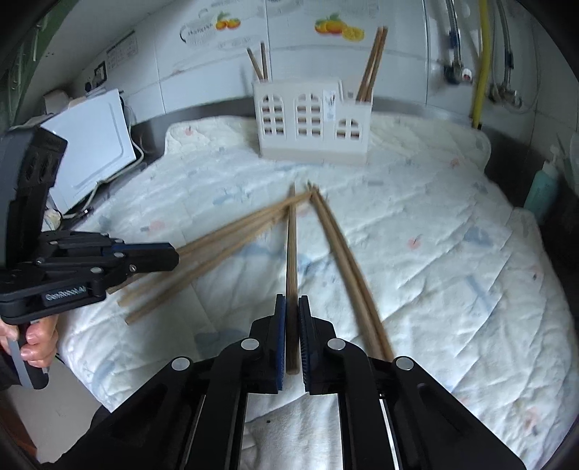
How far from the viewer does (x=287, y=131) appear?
33.0 centimetres

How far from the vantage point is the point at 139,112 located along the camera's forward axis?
48.7 cm

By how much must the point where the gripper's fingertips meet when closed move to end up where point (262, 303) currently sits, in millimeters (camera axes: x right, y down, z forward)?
(-20, 6, 29)

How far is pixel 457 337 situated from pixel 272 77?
0.528m

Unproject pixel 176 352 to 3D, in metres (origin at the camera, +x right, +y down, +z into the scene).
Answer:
(-0.078, 0.074, 0.128)

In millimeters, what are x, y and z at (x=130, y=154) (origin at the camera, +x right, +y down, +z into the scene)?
(-464, -268, 494)

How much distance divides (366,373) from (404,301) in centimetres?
10.4

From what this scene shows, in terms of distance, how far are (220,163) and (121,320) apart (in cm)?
32.0

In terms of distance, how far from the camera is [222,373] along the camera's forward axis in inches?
2.48

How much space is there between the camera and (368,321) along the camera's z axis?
0.445 feet

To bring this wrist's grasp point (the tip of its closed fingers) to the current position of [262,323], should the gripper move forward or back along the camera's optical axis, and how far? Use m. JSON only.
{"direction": "back", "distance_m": 0.033}

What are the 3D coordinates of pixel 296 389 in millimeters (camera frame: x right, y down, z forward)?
(4, 83, 110)

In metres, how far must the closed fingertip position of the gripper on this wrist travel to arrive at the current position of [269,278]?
0.050

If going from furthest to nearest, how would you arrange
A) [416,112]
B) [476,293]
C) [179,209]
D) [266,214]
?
[416,112]
[179,209]
[266,214]
[476,293]

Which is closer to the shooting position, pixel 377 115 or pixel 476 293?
pixel 476 293

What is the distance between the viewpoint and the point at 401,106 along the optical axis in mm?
341

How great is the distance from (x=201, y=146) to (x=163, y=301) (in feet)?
1.441

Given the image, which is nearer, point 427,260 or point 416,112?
point 427,260

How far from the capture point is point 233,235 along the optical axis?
217mm

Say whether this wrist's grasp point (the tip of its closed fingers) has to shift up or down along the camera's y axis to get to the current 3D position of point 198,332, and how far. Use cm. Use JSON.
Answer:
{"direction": "down", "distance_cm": 2.5}

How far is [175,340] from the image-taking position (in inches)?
5.32

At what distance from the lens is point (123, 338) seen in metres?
0.132

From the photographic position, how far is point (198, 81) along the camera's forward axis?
0.408 metres

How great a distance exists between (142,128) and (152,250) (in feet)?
2.087

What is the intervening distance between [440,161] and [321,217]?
1.100 feet

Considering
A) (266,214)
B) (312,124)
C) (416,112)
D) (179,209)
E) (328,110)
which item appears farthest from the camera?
(416,112)
